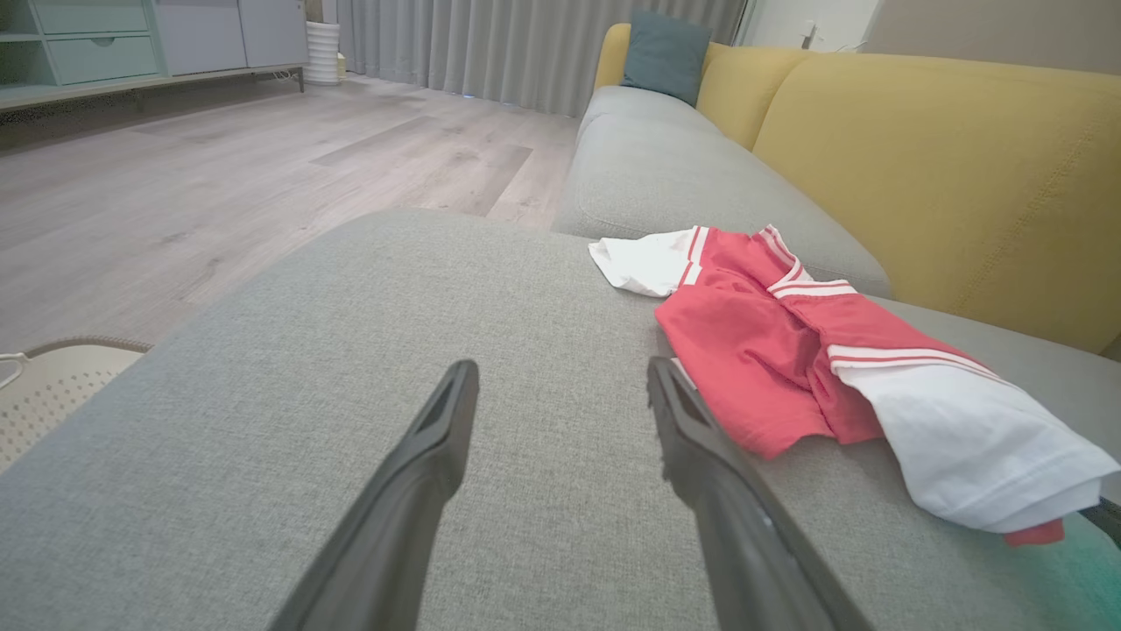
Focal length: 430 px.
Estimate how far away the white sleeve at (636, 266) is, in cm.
44.0
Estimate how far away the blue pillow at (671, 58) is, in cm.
251.1
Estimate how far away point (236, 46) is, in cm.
202.3
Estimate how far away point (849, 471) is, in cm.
24.9
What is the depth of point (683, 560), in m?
0.199
